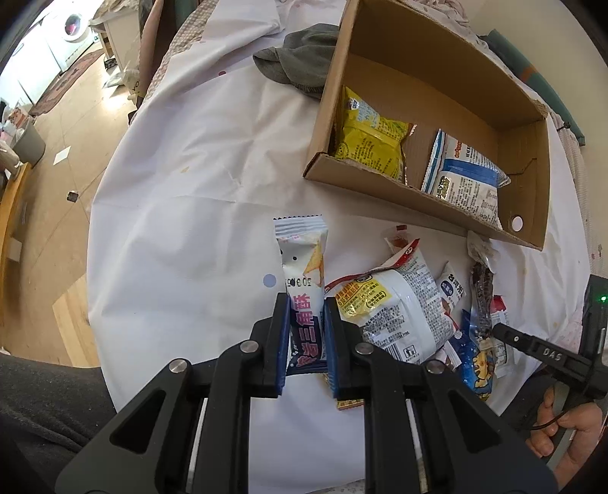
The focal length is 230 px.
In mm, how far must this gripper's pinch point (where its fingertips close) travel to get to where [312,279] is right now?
26

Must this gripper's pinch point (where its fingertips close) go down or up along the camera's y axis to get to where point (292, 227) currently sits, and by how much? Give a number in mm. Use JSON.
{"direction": "up", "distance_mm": 43}

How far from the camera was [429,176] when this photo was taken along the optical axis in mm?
232

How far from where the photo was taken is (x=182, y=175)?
0.194 meters

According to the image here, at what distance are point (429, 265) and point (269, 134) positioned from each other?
0.214m

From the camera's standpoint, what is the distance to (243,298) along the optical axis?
17.5 cm

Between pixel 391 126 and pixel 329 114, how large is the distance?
0.089 metres

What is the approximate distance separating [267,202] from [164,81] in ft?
0.747

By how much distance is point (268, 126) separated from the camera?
226 mm

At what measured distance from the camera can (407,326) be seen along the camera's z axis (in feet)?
0.492

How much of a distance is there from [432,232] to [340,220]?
10.7cm

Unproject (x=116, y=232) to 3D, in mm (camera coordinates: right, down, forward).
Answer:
(-183, -11, 173)

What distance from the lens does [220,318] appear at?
0.550ft

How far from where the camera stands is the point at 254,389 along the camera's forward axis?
62 mm

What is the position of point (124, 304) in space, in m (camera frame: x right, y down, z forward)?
(-0.151, 0.050, 0.147)

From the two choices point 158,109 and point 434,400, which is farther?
point 158,109

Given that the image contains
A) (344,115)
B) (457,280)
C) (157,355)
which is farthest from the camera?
(457,280)

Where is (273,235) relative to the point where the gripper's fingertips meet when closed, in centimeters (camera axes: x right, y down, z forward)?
(-2.6, -4.2, 6.1)

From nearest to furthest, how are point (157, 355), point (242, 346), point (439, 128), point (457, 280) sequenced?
1. point (242, 346)
2. point (157, 355)
3. point (457, 280)
4. point (439, 128)

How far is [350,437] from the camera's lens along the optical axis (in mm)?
147

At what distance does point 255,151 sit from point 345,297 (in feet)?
0.523

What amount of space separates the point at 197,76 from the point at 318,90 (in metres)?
0.153

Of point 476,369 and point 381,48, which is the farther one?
point 381,48

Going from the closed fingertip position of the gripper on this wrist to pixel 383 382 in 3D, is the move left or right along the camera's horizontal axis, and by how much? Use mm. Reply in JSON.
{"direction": "right", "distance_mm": 23}

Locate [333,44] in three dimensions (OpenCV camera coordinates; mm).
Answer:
(40, -279, 237)

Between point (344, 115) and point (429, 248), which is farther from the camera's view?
point (429, 248)

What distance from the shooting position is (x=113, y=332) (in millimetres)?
135
